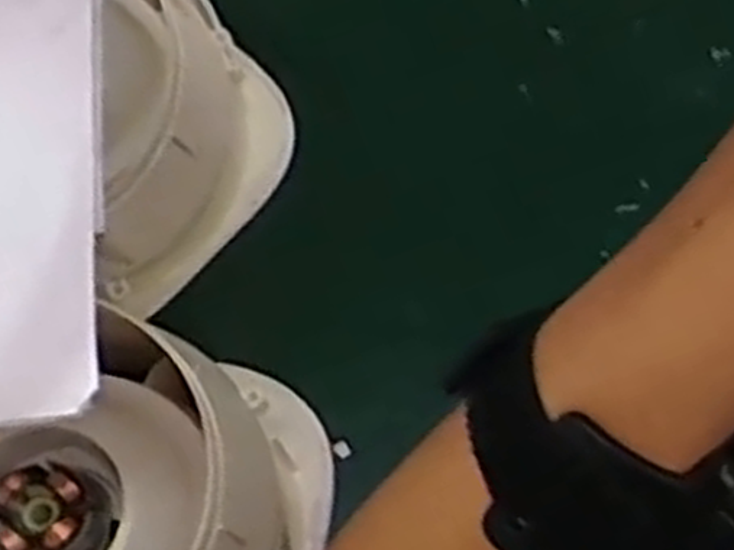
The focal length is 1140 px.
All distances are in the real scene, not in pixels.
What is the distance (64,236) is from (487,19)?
9.95 inches

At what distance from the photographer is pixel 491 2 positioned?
467mm

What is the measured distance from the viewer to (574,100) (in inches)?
17.66

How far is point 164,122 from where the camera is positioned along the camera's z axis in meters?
0.365

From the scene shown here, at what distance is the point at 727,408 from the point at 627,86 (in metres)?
0.260

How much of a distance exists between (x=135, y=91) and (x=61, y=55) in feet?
0.433

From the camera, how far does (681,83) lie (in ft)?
1.472

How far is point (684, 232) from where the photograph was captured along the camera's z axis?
0.688 ft

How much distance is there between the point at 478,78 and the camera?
0.456 metres

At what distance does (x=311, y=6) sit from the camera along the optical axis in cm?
47.5

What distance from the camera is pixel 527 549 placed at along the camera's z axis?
0.231 m

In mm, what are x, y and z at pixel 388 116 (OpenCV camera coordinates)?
(10, -62, 458)

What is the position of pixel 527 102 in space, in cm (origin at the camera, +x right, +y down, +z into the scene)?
(6.5, -6.8, 45.1)

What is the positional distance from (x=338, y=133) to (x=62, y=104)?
20.8 centimetres

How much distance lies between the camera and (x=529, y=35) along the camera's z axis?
463mm

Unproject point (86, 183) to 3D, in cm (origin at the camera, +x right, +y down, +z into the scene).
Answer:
(-6.0, -2.0, 26.1)
